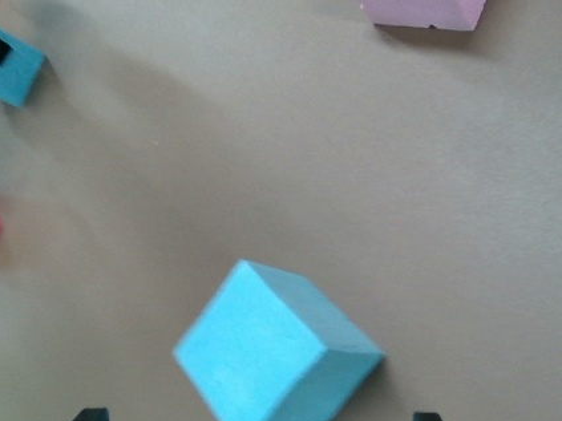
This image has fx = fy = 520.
measured depth of the surface at (140,235):
38.0 cm
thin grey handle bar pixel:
not in view
far object the surface at (165,375) vs the block at (274,353):
the surface at (165,375)
